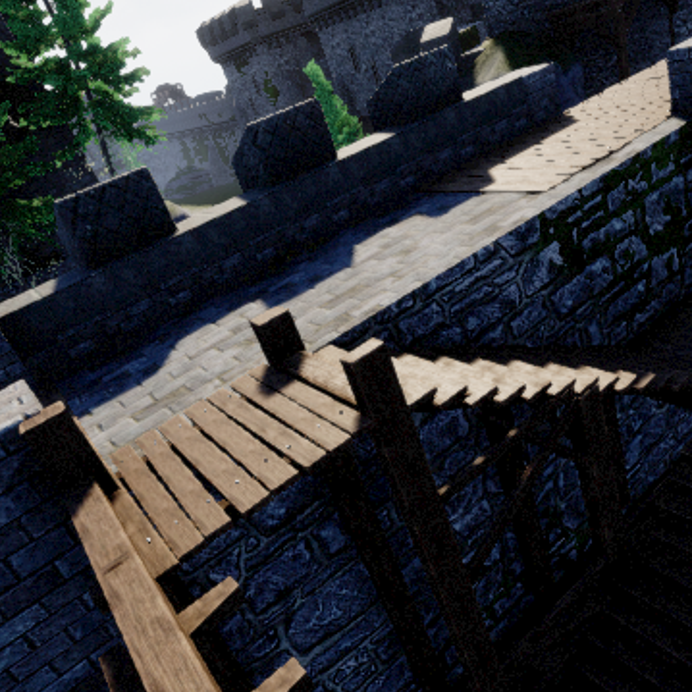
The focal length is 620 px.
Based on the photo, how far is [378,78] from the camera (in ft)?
150

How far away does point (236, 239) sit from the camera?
9.60 meters

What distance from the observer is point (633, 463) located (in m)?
10.5

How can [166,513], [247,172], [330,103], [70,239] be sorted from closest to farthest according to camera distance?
[166,513], [70,239], [247,172], [330,103]

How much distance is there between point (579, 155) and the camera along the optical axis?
9636 millimetres

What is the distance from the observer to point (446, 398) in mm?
5330

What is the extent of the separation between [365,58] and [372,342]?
4612 cm

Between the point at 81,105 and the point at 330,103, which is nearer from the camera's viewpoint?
the point at 81,105

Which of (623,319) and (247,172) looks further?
(247,172)

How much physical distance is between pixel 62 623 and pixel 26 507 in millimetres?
1132

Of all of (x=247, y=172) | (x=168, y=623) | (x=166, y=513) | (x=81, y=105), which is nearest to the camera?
(x=168, y=623)

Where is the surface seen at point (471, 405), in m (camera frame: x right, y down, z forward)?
(1.15, 0.54, 5.48)

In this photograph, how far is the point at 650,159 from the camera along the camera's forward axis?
9.02 metres

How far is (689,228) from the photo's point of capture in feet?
32.6

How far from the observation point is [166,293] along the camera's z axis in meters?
9.22

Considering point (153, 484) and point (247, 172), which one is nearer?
point (153, 484)

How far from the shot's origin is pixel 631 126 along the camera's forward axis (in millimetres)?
10106

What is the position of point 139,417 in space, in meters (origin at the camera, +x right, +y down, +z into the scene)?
(-2.17, 0.77, 6.73)

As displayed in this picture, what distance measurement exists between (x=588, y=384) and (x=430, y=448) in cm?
227

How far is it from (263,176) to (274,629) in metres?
6.69

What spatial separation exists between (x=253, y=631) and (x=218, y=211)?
6.06m

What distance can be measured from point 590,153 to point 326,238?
441cm

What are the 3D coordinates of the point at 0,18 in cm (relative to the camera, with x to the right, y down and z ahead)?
(-1453, -1389, 2793)
